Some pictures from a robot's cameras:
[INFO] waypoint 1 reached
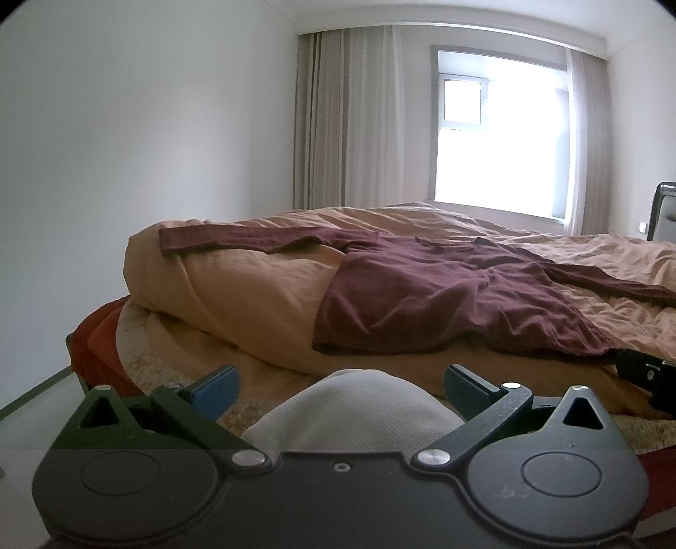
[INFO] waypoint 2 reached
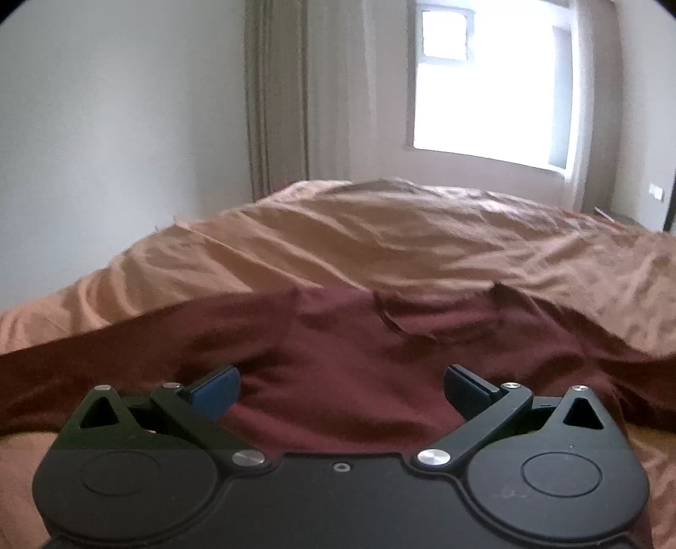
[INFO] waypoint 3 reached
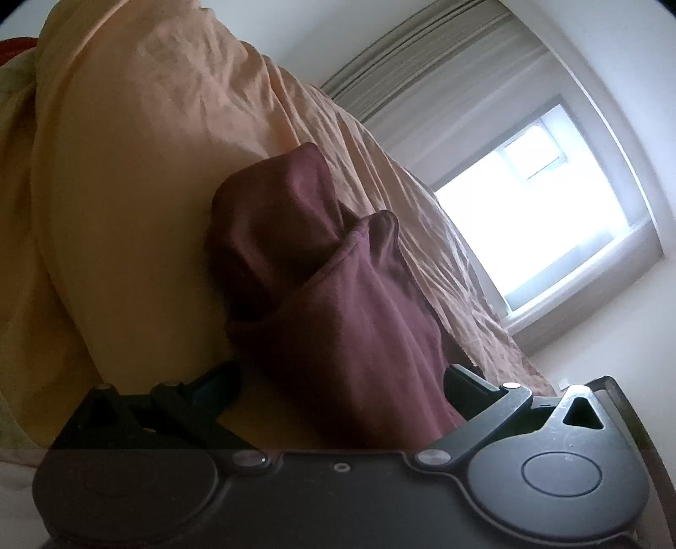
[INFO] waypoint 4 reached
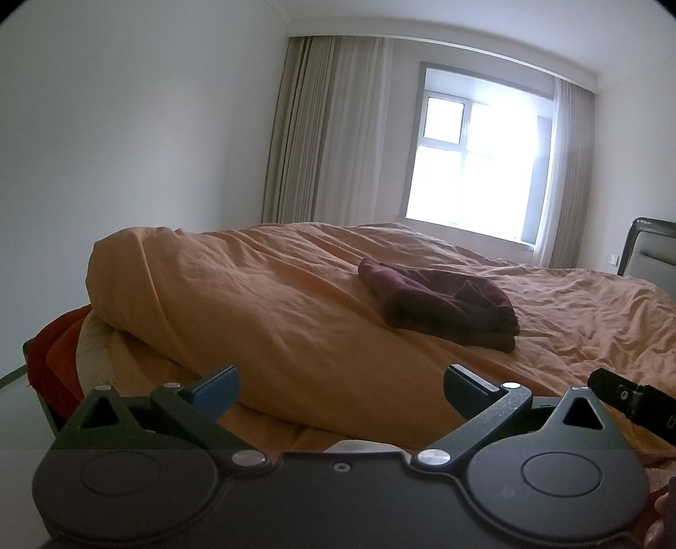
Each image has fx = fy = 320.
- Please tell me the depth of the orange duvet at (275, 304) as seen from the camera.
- 0.42 m
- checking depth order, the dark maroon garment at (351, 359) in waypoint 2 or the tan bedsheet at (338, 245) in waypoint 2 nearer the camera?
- The dark maroon garment
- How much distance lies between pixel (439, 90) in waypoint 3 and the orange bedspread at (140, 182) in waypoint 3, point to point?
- 2.85 m
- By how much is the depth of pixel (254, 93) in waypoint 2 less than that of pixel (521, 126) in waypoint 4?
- 0.66 m
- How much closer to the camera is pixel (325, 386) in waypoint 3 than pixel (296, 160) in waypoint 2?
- 2.37 m
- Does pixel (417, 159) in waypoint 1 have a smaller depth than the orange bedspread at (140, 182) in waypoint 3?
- Nope
